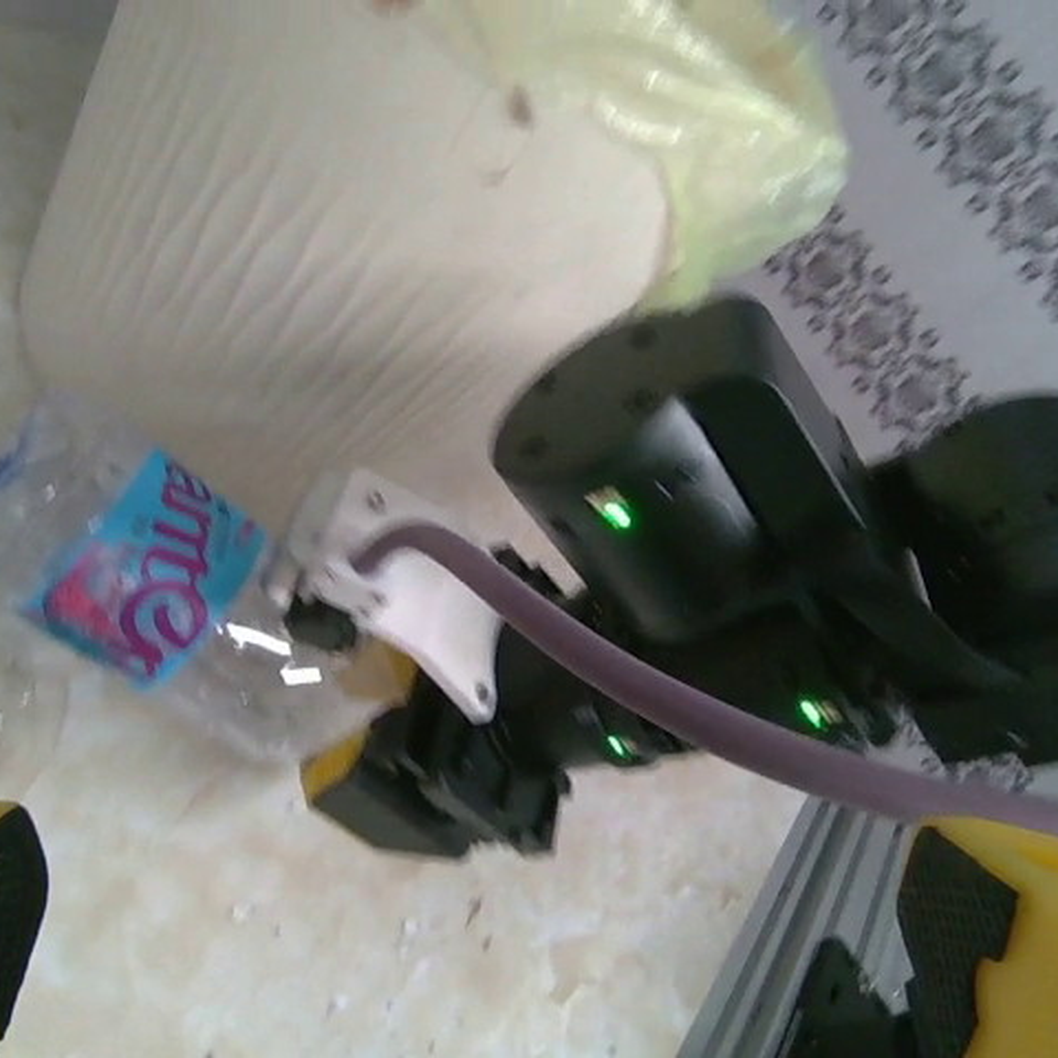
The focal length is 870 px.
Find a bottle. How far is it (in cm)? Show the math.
Location: (84, 530)
Opposite edges: (118, 674), (222, 497)
Apparent size = √((222 - 118)² + (674 - 497)²) = 205 px
Actual size ≈ 6.5 cm
Distance from the camera = focal length · actual size / apparent size = 870 · 6.5 / 205 = 27.6 cm
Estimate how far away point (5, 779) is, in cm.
30.8
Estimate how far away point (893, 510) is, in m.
0.225
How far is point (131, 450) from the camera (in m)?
0.276
